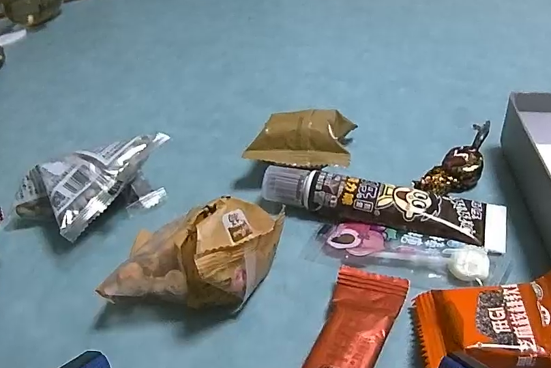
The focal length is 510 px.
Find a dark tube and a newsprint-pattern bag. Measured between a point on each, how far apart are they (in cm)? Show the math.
Dark tube: at (389, 203), depth ≈ 25.9 cm
Newsprint-pattern bag: at (82, 182), depth ≈ 27.3 cm
Offset in the image plane ≈ 16.9 cm
Depth offset = 27.3 − 25.9 = 1.4 cm
Distance = √(offset in the image plane² + depth offset²) = √(16.9² + 1.4²) = 17.0 cm
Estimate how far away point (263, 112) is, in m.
0.377
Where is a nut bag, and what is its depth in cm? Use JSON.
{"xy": [198, 257], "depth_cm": 20.3}
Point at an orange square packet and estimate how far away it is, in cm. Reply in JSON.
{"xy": [504, 326], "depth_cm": 18.4}
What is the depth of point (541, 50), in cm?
43.2
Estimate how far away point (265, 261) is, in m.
0.228
